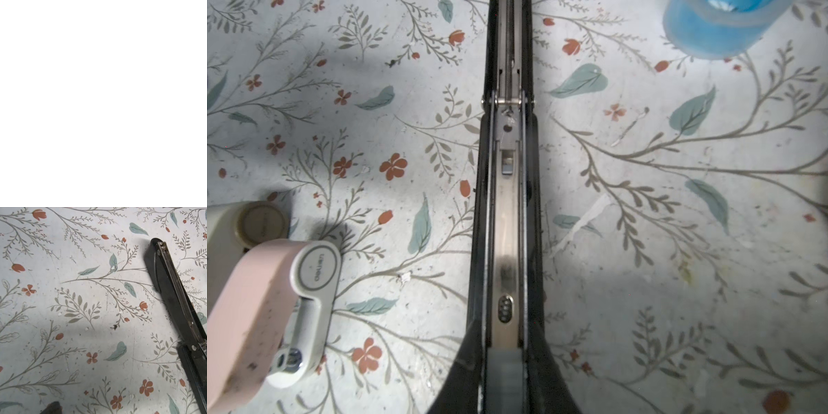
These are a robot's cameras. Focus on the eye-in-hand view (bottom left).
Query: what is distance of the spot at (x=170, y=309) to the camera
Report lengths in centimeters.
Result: Maybe 18.5 centimeters.
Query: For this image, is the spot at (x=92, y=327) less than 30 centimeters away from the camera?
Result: yep
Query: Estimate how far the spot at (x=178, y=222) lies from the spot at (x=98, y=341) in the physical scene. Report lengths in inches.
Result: About 9.7 inches, straight-line.
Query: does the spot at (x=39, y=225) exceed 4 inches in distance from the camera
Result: yep
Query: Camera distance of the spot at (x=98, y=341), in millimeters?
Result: Roughly 173 millimeters.
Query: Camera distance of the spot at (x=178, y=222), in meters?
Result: Its depth is about 0.264 meters.
